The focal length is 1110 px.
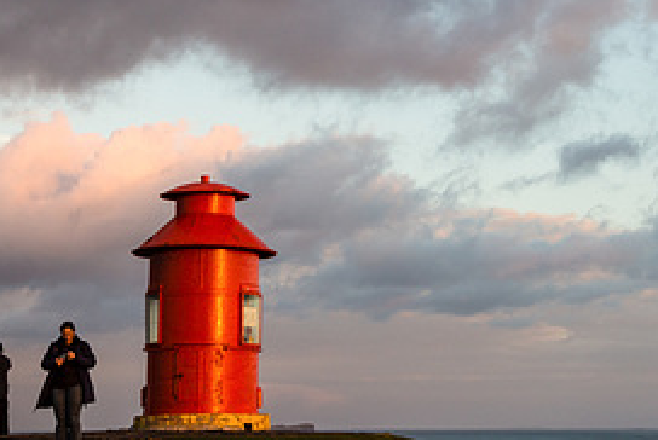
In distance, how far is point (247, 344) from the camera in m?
30.2

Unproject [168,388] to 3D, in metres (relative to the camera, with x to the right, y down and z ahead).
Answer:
(-4.20, 4.43, 29.83)

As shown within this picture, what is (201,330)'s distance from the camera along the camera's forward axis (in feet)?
97.3

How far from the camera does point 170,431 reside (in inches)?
1083

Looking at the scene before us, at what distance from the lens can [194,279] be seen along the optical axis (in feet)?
97.8

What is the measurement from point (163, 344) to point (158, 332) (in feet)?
1.15

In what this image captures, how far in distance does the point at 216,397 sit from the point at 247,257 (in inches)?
152

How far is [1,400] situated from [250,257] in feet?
24.3

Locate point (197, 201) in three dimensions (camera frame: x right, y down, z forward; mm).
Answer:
(-3635, -493, 31040)

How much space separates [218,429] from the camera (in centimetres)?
2899

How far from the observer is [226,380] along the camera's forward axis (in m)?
29.8

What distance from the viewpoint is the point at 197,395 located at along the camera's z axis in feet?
97.0

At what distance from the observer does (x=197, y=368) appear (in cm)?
2962

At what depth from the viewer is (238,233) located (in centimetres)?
3046

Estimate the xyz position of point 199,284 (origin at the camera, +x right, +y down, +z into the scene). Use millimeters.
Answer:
(-3400, 1704, 29763)
